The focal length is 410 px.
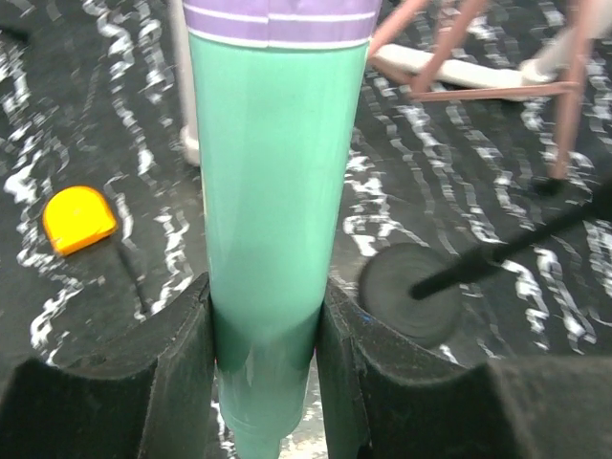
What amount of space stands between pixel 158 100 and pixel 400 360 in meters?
0.46

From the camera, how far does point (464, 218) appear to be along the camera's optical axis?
0.48m

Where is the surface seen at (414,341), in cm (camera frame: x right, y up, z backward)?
(10.6, -11.1, -41.6)

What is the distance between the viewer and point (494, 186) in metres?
0.50

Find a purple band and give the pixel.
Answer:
[281,21]

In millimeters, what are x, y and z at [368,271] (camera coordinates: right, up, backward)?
(64, -43, -433)

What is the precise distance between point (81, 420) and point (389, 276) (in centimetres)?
40.7

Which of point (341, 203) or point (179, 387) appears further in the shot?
point (341, 203)

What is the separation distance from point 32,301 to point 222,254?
1.162ft

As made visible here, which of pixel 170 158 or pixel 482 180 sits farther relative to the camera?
pixel 482 180

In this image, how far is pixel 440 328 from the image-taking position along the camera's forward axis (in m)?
0.43

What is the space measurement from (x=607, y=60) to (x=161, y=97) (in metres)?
0.61

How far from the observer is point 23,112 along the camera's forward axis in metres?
0.42

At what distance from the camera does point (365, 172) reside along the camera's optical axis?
474mm

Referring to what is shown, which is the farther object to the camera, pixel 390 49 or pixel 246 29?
pixel 390 49

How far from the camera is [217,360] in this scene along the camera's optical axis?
129 millimetres

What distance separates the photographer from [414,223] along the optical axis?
1.521ft

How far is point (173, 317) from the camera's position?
0.319 feet
